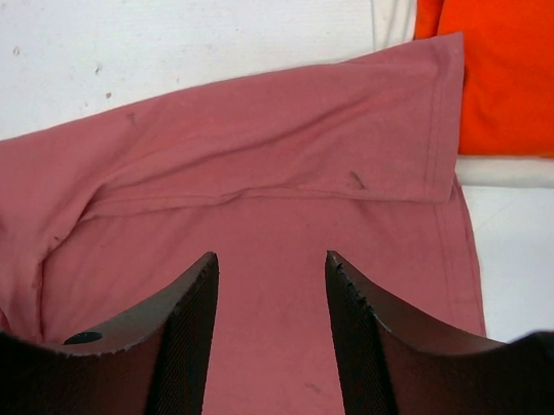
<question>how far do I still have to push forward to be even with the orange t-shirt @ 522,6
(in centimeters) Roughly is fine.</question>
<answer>20</answer>
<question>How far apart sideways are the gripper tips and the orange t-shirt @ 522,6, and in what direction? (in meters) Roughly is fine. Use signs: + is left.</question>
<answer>-0.17</answer>
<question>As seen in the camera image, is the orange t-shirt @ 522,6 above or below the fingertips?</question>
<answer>above</answer>
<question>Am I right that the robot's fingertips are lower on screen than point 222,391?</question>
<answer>no</answer>
